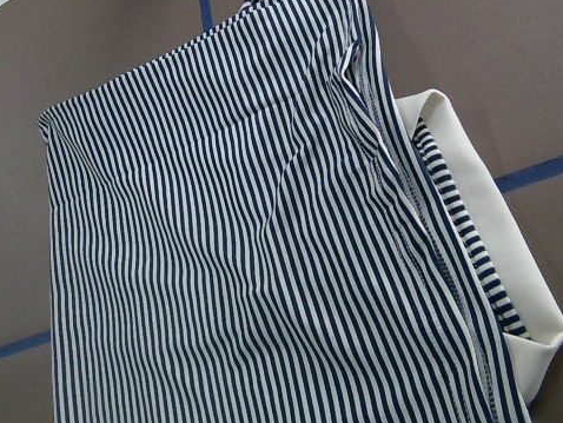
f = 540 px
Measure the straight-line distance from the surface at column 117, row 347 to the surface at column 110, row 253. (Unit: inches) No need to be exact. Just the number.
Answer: 3
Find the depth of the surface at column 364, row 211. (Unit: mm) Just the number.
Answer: 338
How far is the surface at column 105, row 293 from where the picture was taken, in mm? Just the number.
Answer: 425
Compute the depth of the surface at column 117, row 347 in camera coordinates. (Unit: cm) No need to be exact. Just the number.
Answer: 40
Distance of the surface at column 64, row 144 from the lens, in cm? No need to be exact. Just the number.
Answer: 49
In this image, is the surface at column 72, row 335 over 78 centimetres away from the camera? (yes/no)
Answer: no
